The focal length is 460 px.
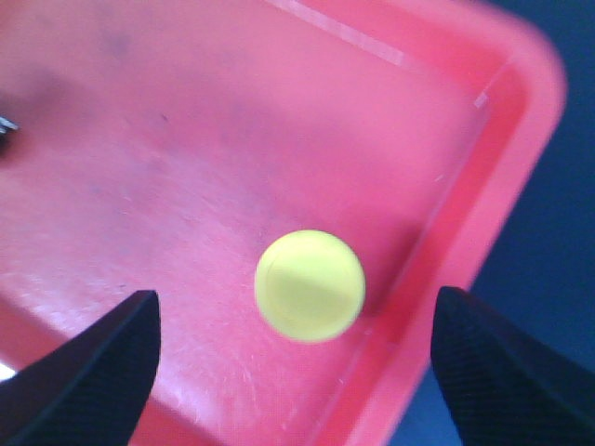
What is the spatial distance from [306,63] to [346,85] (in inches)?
1.05

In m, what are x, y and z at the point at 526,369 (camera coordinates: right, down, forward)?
(0.039, 0.028, 0.079)

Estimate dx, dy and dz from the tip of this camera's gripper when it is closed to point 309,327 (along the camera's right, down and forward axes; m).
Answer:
(0.004, 0.012, 0.041)

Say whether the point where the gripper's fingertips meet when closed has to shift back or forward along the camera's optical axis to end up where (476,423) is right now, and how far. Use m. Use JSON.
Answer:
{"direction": "back", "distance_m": 0.031}

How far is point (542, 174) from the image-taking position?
242mm

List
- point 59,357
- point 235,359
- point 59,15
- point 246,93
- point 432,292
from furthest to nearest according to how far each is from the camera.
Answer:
point 59,15 > point 246,93 > point 235,359 > point 432,292 > point 59,357

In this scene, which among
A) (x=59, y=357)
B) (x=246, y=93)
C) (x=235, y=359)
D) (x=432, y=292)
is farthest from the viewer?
(x=246, y=93)

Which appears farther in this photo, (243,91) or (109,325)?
(243,91)

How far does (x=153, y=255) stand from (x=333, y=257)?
122 millimetres

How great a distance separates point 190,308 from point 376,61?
0.556 feet

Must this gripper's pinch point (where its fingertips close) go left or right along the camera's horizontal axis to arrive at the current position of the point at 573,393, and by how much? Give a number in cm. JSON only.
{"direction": "right", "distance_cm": 4.3}

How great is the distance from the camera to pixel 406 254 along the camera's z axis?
0.780 feet

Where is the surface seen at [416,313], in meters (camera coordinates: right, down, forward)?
(0.054, 0.049, 0.211)

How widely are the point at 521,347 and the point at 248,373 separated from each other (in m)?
0.168

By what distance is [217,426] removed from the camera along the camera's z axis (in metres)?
0.228

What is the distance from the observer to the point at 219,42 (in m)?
0.270

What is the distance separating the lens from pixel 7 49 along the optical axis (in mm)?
280

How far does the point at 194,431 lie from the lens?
0.226m

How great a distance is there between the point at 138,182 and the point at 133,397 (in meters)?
0.179

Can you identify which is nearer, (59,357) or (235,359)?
(59,357)

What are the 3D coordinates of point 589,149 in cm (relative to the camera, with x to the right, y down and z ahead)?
(15.3, -3.1, 24.2)

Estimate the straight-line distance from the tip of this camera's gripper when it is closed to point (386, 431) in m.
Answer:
0.106

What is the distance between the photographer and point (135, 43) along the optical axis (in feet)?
0.899

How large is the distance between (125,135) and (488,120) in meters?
0.199

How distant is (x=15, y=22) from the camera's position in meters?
0.284

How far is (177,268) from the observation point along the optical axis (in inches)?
9.60

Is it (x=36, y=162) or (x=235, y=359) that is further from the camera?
(x=36, y=162)
